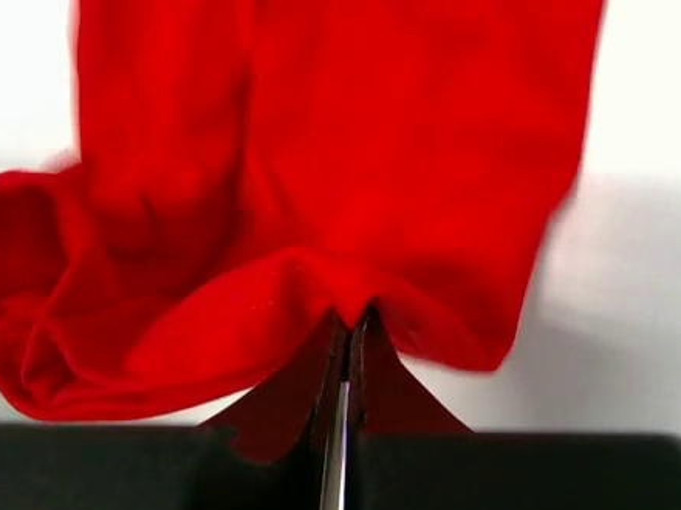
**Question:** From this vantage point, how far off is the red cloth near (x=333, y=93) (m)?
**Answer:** 0.225 meters.

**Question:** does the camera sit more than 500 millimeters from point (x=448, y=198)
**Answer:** No.

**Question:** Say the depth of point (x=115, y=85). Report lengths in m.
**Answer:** 0.262 meters.

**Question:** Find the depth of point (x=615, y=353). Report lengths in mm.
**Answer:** 191 millimeters.

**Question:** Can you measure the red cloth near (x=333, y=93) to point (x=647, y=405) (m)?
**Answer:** 0.153 meters.

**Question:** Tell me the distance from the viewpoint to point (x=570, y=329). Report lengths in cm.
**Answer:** 19.7 centimeters.

